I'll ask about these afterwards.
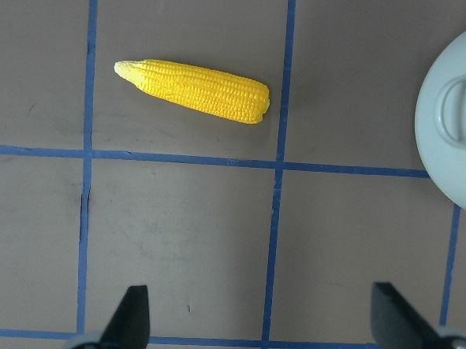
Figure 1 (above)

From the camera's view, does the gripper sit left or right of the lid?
left
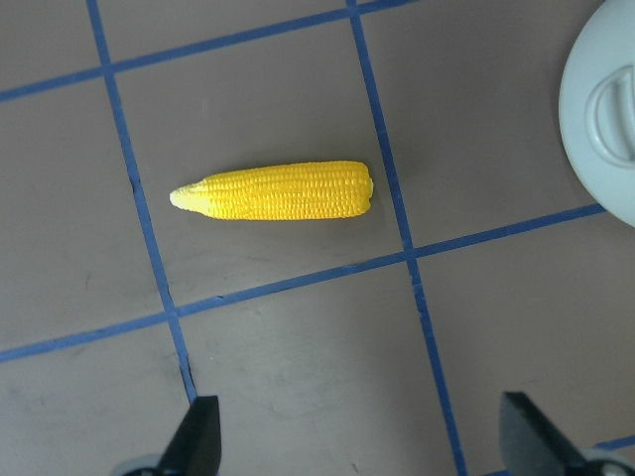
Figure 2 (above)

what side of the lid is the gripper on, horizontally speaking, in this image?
left
